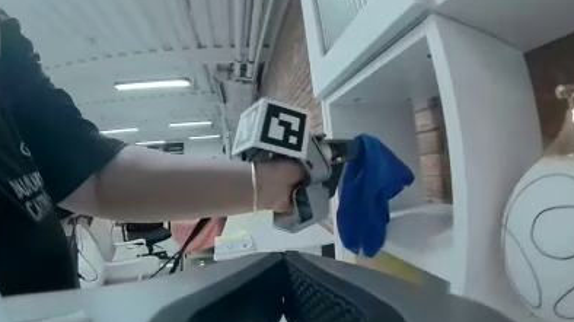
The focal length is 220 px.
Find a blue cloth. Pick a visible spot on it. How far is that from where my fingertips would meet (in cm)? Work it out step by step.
Where the fingertips would meet: at (274, 254), depth ≈ 10.7 cm
Blue cloth: at (376, 177), depth ≈ 30.0 cm
Forward = object depth − fingertip depth = 30.0 − 10.7 = 19.3 cm
Right of the fingertips ≈ 13.3 cm
Down from the fingertips ≈ -1.6 cm
Straight-line distance = √(forward² + right² + down²) = √(19.3² + 13.3² + (-1.6)²) = 23.5 cm
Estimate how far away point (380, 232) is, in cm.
28.8
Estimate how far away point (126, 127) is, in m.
3.737
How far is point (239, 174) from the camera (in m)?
0.259
